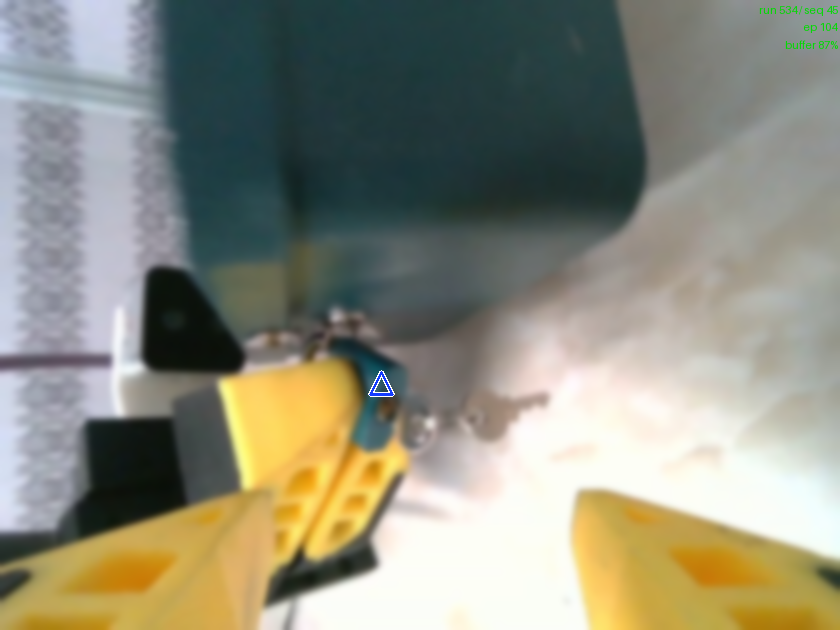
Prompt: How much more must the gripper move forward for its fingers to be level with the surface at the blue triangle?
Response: 4.4 cm

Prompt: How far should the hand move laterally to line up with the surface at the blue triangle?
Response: Left by 1.0 cm

